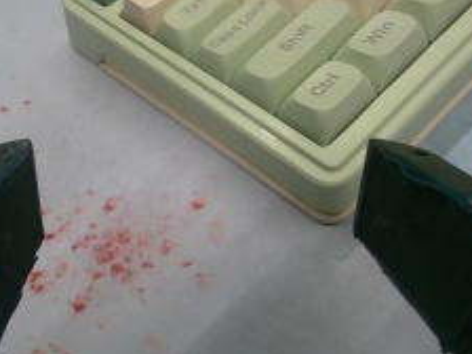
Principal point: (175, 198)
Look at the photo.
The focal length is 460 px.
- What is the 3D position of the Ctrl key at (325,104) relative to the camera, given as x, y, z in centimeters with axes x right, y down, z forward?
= (4.0, -2.5, 12.2)
